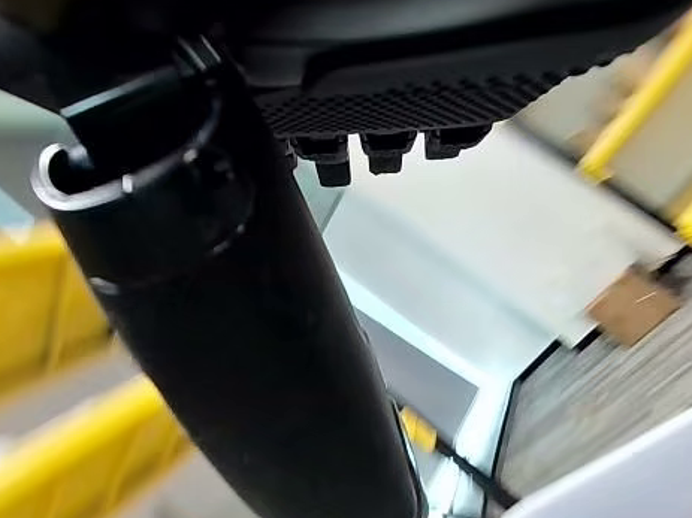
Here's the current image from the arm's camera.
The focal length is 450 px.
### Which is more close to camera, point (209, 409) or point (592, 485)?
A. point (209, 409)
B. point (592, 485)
A. point (209, 409)

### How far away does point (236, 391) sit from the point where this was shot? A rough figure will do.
2 inches

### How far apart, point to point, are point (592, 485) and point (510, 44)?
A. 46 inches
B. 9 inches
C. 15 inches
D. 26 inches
C. 15 inches

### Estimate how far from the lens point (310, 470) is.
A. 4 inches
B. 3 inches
B. 3 inches

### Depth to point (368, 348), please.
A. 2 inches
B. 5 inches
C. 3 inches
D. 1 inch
C. 3 inches

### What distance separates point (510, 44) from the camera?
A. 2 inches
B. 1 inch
A. 2 inches

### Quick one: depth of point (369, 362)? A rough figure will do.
3 inches

